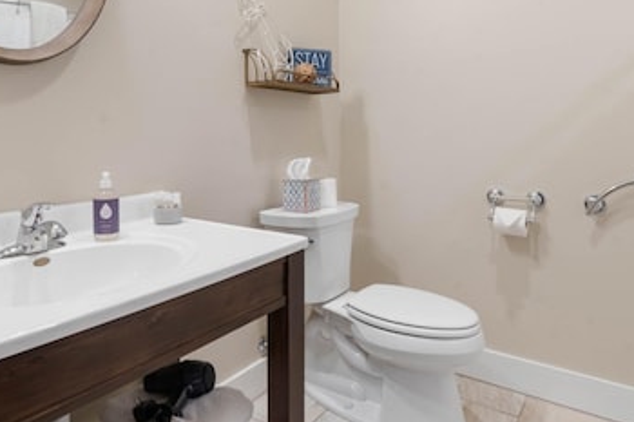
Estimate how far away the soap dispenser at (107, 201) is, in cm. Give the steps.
Opposite edges: (106, 170), (105, 239)
Actual size ≈ 17.2 cm
Size in pixels = √((106 − 105)² + (239 − 170)²) = 69 px
Focal length ≈ 450 px
Distance = focal length × actual size / size in pixels = 450 × 17.2 / 69 = 112.2 cm
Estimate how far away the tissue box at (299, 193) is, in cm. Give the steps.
Opposite edges: (282, 195), (321, 195)
Actual size ≈ 15.0 cm
Size in pixels = 321 − 282 = 39 px
Distance = focal length × actual size / size in pixels = 450 × 15.0 / 39 = 173.1 cm
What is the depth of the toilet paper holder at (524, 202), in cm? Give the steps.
Opposite edges: (485, 198), (546, 202)
Actual size ≈ 24.2 cm
Size in pixels = √((546 − 485)² + (202 − 198)²) = 61 px
Distance = focal length × actual size / size in pixels = 450 × 24.2 / 61 = 178.5 cm
